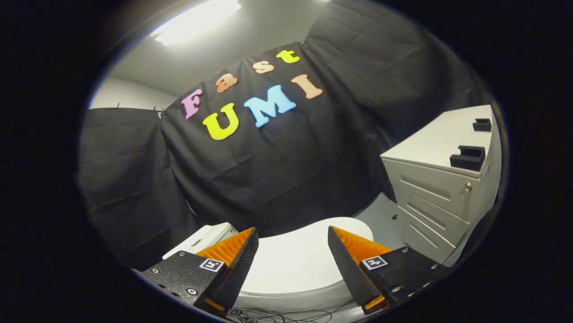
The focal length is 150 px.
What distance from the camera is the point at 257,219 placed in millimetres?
1108

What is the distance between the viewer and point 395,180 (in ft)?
1.359

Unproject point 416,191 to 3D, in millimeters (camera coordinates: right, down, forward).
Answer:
(343, 77, 292)

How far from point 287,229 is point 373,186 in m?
0.854

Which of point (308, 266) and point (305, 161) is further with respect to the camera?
point (305, 161)

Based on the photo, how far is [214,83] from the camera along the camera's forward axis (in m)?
1.092

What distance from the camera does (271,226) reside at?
1.116 metres

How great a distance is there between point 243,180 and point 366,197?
1.053 meters

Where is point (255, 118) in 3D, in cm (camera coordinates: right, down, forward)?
(-29.2, -44.2, 107.5)

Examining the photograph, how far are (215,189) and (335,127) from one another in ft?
3.727

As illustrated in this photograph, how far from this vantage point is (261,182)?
1.096m

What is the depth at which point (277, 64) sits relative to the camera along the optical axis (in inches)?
41.92

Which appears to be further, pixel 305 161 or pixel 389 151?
pixel 305 161

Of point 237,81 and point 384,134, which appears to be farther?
point 237,81

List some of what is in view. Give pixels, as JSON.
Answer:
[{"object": "ceiling light", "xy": [197, 20]}]

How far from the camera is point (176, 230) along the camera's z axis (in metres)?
0.751

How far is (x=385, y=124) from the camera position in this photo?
859 millimetres

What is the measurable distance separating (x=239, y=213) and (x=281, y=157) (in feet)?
2.080
